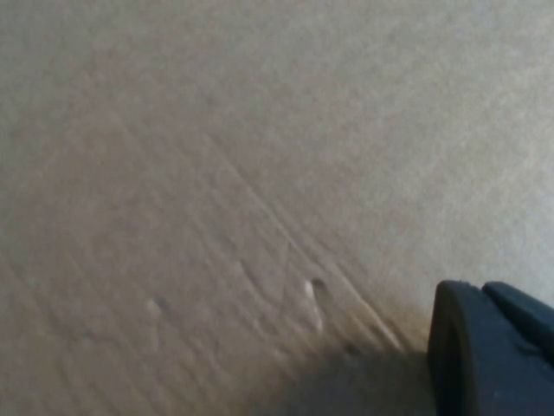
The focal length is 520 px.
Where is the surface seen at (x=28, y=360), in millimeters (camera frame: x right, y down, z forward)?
(-56, 34, 122)

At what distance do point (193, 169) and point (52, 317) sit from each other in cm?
5.6

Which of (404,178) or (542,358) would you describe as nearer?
(542,358)

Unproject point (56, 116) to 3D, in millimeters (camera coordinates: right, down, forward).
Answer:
(-65, -30, 160)

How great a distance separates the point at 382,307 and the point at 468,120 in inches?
3.12

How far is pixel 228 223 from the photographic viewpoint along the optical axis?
0.147m

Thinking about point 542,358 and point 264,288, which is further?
point 264,288

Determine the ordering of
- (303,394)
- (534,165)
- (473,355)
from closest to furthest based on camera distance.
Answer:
(473,355) → (303,394) → (534,165)

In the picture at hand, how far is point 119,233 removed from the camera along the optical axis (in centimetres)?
14.1

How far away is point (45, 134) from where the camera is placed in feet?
0.512

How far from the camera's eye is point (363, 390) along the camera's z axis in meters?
0.130

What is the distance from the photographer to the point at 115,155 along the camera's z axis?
0.508 feet

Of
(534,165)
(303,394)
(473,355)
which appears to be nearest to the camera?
(473,355)

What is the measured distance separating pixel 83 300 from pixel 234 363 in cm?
4.0

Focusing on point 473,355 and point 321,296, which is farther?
point 321,296

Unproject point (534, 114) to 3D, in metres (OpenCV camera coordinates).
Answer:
(0.093, -0.035, 0.187)

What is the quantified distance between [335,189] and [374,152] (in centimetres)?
2.1

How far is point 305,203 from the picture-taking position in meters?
0.155

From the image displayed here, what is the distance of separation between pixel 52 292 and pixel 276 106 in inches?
3.52

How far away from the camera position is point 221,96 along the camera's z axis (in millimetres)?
173

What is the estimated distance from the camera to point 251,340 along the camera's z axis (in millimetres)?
132

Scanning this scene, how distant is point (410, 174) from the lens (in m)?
0.166

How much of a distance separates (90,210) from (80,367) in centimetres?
4.3
